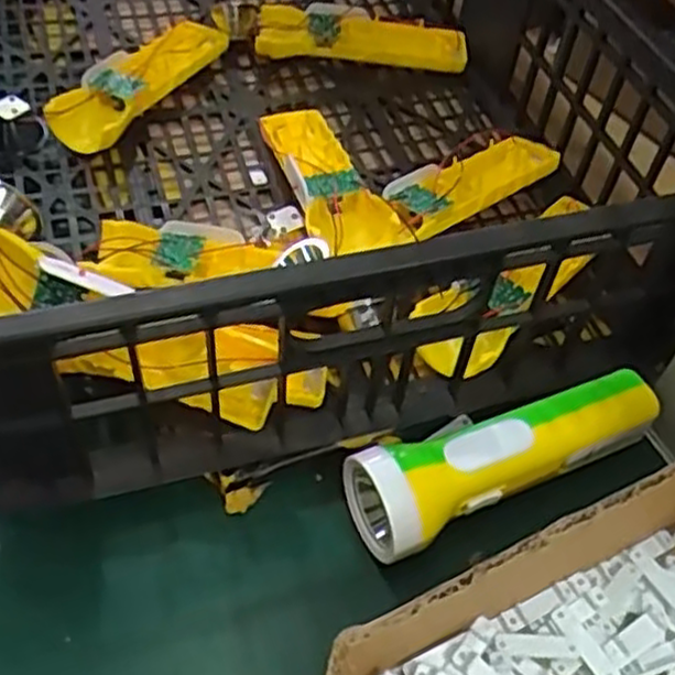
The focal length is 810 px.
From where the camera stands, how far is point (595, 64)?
50.5 cm

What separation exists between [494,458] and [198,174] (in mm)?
286

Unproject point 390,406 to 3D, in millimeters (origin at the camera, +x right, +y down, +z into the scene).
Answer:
(28, 37, 430)

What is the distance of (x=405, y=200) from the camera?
19.71 inches

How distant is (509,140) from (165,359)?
1.012 feet

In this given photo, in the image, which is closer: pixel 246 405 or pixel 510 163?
pixel 246 405

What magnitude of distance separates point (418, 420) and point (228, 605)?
0.445 ft

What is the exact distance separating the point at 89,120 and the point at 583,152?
0.33 m

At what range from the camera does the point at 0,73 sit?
592 mm

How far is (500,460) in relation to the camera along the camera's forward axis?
392mm

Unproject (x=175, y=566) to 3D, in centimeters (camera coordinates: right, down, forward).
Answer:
(-7.8, 11.1, 39.4)

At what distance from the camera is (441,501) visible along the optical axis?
38.2 cm

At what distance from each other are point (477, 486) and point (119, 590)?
17.7 cm

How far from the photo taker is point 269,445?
0.41 meters

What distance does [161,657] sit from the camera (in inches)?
14.37

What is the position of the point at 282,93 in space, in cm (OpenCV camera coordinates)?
(-4.2, -18.7, 61.4)

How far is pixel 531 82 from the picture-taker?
1.895 ft

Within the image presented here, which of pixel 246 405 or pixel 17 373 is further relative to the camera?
pixel 246 405

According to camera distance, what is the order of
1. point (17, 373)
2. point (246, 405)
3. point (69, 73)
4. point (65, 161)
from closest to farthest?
point (17, 373)
point (246, 405)
point (65, 161)
point (69, 73)

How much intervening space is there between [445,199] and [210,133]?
185 mm

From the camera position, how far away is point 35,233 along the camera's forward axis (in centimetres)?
43.1

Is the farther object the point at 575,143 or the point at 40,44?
the point at 40,44

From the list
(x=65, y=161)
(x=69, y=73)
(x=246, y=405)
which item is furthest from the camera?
(x=69, y=73)
